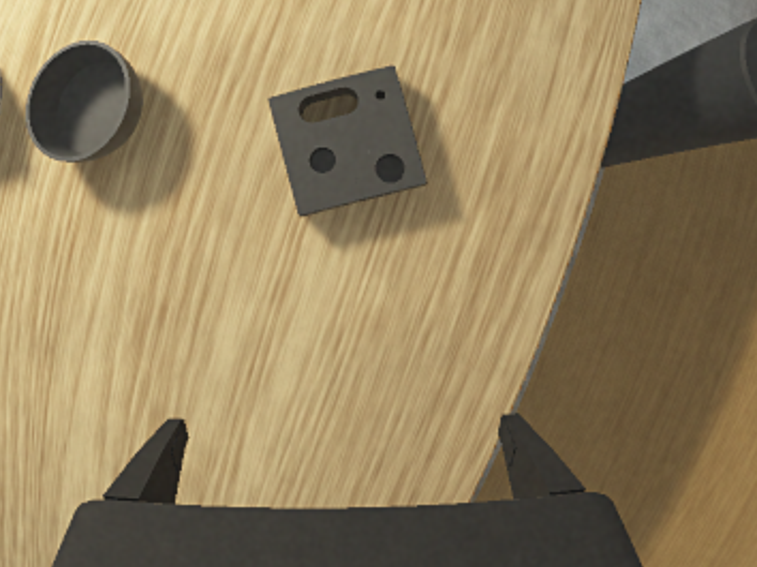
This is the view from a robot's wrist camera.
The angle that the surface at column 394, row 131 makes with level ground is 0°.
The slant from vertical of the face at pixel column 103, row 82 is 90°.
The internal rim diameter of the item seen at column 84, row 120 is 3 inches.
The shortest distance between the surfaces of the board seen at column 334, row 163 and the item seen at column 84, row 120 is 3 inches.
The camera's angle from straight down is 7°.
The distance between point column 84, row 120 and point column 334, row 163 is 7 inches.
